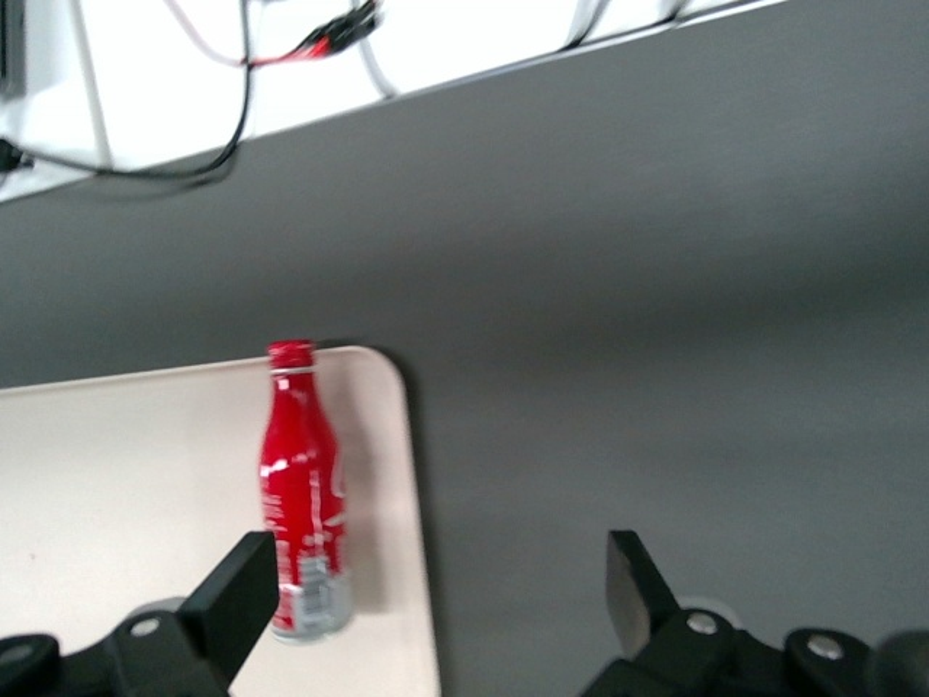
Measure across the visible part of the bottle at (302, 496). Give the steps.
Physical span ≈ 18.6 cm
Edge pixels: (292, 340), (313, 640)
Span in pixels = √((313 − 292)² + (640 − 340)²) = 301 px
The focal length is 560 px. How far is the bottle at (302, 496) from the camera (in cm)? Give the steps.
Depth = focal length × physical span / span in pixels = 560 × 18.6 / 301 = 34.6 cm
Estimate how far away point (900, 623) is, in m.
0.341
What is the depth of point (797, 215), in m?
0.350
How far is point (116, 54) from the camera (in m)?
0.418
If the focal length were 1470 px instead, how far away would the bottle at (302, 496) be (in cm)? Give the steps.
Depth = focal length × physical span / span in pixels = 1470 × 18.6 / 301 = 90.8 cm
